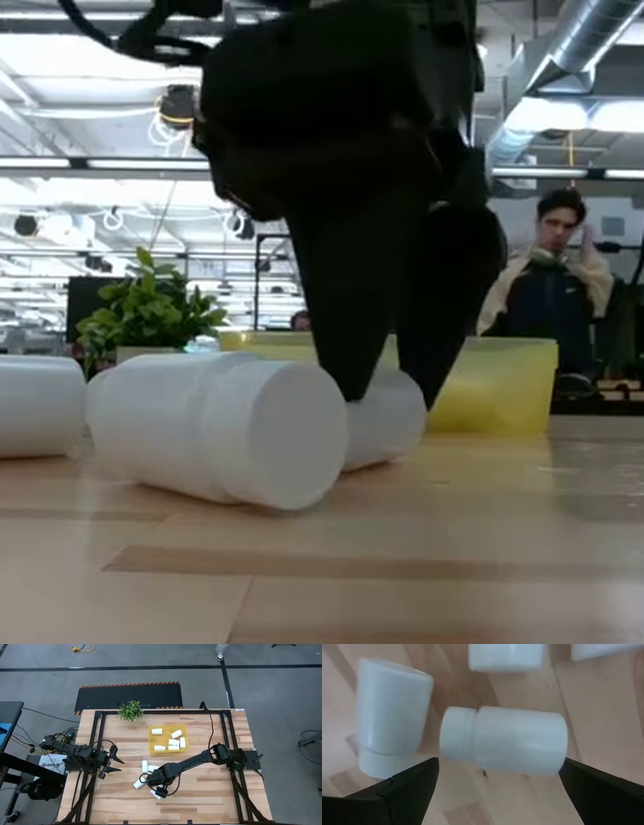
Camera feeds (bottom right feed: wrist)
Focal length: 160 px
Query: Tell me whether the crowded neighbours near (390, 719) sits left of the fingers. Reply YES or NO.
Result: YES
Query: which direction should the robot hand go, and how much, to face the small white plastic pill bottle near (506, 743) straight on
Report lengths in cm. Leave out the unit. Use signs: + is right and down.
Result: [0.1, -2.1]
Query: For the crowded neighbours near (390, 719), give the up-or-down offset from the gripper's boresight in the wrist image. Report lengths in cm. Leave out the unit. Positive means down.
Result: -3.1
